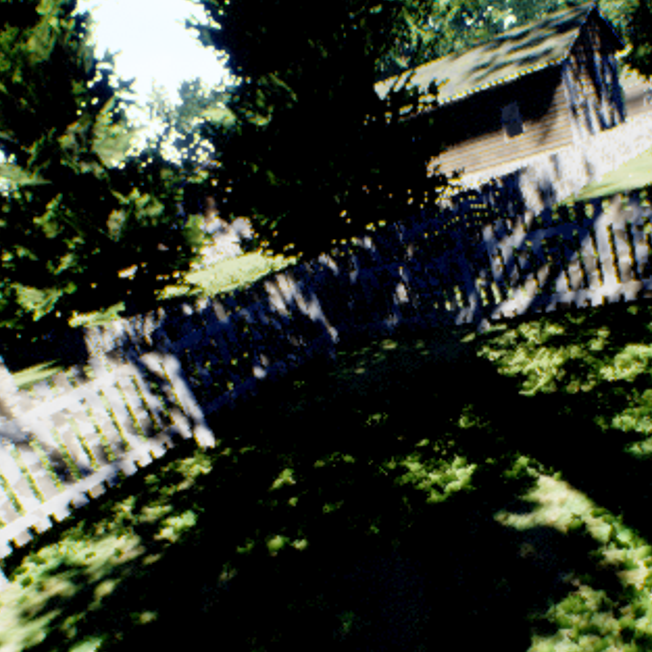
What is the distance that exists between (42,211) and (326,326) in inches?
403

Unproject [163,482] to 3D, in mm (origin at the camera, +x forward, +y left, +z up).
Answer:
(7189, 1663, -1686)

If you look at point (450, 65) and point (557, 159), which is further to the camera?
point (450, 65)

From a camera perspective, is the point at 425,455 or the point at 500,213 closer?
the point at 425,455

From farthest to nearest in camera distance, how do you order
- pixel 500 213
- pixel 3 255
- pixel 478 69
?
pixel 478 69, pixel 3 255, pixel 500 213

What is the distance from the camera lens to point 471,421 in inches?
238

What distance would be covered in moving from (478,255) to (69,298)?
38.6 ft

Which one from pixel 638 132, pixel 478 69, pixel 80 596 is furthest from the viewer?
pixel 478 69

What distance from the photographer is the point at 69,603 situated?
531 cm

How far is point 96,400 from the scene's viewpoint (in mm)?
7150

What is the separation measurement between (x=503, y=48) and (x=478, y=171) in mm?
5806

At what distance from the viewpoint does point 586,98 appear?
32.4 meters

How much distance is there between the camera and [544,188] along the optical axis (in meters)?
18.0

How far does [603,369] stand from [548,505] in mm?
2282

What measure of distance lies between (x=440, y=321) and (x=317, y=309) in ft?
6.37

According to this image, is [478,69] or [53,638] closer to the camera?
[53,638]

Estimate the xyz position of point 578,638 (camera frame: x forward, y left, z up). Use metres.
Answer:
(2.91, -1.23, -1.52)

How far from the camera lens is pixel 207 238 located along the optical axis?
58.8 feet

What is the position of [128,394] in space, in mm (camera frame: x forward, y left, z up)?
(7434, 2022, -788)

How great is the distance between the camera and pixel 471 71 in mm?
33260

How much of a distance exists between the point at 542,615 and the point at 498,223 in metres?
6.00

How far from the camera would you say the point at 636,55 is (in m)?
38.7

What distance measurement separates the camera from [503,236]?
8420mm
